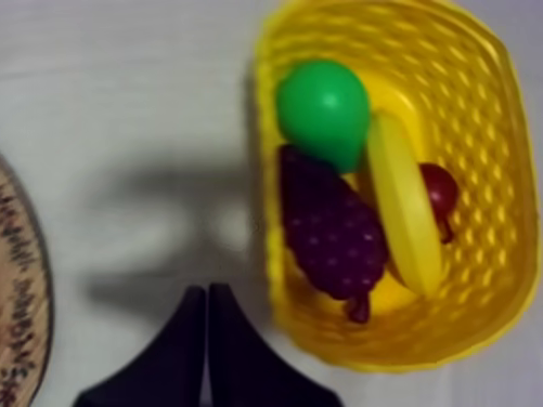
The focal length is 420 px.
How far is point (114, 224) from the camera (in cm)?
30.0
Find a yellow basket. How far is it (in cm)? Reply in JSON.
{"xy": [498, 161], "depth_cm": 24.6}
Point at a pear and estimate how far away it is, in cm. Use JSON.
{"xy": [324, 108], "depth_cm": 25.7}
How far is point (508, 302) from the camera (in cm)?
21.5
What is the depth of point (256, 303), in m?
0.299
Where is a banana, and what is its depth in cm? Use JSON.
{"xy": [405, 205], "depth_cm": 25.3}
